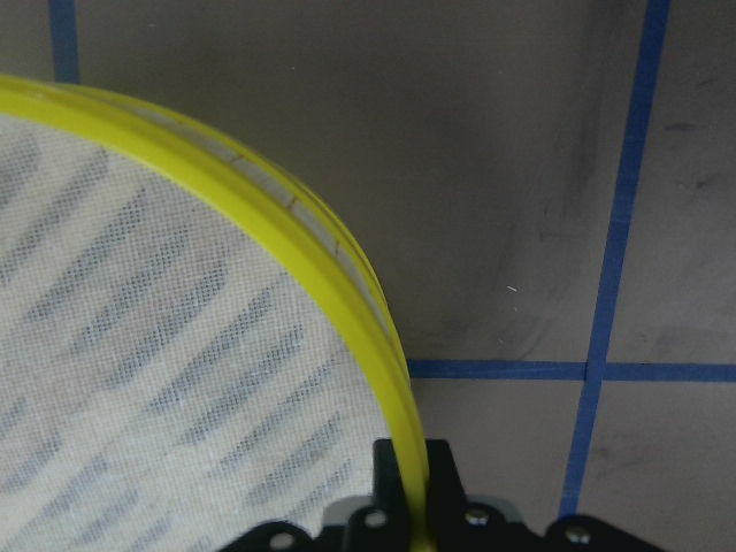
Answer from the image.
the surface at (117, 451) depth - 159 mm
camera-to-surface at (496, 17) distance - 216 mm
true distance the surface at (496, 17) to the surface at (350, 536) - 198 mm
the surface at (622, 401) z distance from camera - 270 mm
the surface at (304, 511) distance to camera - 162 mm
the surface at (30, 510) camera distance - 161 mm
